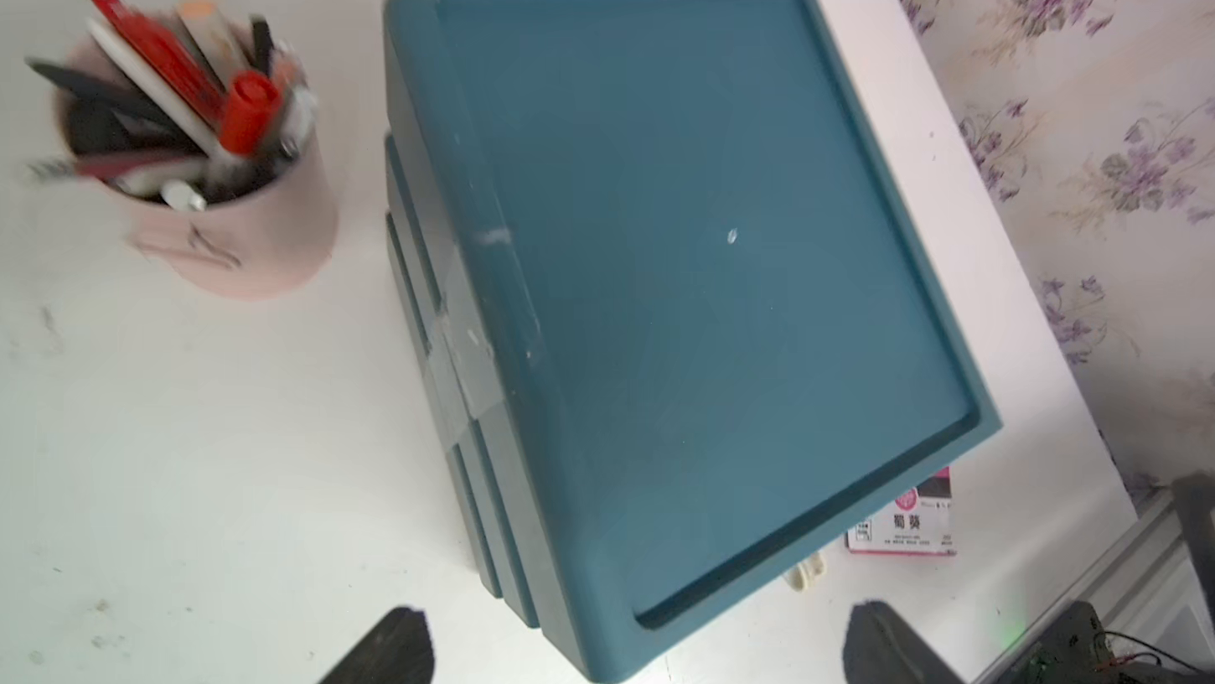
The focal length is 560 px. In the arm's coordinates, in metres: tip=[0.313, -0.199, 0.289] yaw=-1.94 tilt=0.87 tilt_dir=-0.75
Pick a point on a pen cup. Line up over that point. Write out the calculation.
Pen cup: at (241, 235)
Where the gripper would land: (534, 581)
Offset right in the picture ≈ -0.119 m
Offset up in the picture ≈ 0.134 m
Picture right, in the arm's axes = (cos(yaw), sin(yaw)) = (cos(-1.94), sin(-1.94)) = (-0.361, -0.933)
Picture up, in the arm's axes = (-sin(yaw), cos(yaw)) = (0.933, -0.361)
Move = offset right × picture right + offset up × picture up = -0.119 × (-0.361, -0.933) + 0.134 × (0.933, -0.361) = (0.168, 0.063) m
New position = tip + move = (0.313, -0.199) + (0.168, 0.063) = (0.481, -0.136) m
Distance to move = √(0.168² + 0.063²) = 0.179 m
Lined up already (within 0.02 m)? 0.179 ≥ 0.02, so no
